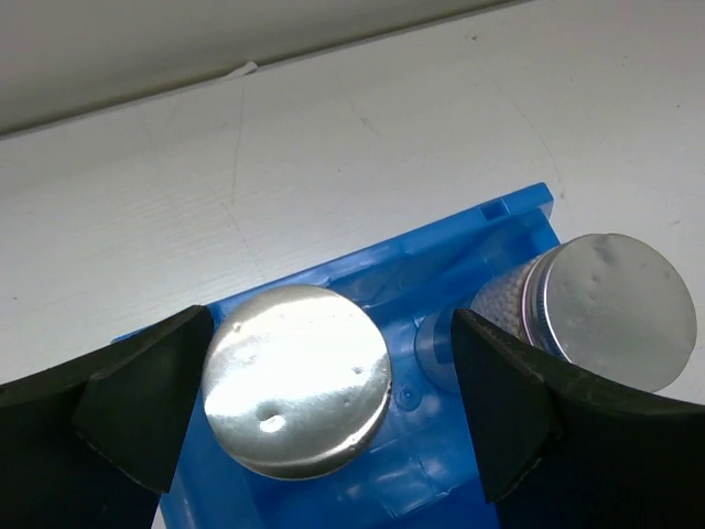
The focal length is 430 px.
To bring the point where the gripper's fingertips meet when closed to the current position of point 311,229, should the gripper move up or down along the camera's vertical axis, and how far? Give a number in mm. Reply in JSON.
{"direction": "up", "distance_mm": 44}

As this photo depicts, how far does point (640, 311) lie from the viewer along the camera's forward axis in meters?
0.146

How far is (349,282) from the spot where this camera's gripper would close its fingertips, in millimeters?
41

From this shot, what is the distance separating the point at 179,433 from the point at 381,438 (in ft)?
0.564

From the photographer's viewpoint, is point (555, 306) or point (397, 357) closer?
point (555, 306)

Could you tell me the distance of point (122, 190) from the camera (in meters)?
0.296

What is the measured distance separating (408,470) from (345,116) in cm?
25.4

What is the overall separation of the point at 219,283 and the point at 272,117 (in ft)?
0.436

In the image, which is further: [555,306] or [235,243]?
[235,243]

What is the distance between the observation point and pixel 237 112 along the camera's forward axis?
323 millimetres

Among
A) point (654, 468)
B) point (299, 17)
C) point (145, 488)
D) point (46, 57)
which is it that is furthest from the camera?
point (299, 17)

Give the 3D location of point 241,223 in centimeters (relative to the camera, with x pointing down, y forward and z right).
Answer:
(-3.2, 30.0, -7.1)

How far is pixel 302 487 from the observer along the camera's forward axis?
0.256 meters

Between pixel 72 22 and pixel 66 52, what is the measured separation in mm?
24

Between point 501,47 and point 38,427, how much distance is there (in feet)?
1.362

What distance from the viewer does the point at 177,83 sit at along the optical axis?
33.3 centimetres

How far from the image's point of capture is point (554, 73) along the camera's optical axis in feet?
1.213

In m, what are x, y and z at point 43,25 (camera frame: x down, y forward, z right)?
(-0.145, 0.256, -0.180)

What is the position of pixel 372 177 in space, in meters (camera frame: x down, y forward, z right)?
(-0.067, 0.321, 0.021)

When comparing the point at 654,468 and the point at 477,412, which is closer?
the point at 654,468

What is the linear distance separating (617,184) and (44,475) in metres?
0.400

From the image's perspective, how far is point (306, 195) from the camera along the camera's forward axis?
1.021ft

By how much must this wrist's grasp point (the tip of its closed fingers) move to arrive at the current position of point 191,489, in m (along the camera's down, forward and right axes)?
(0.066, 0.010, -0.052)

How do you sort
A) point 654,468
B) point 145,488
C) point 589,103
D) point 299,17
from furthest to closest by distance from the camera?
point 589,103, point 299,17, point 145,488, point 654,468

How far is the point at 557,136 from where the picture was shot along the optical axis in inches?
13.86

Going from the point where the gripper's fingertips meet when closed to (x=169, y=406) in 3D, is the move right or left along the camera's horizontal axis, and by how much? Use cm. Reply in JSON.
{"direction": "left", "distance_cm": 4.2}

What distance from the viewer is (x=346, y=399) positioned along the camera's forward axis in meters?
0.108
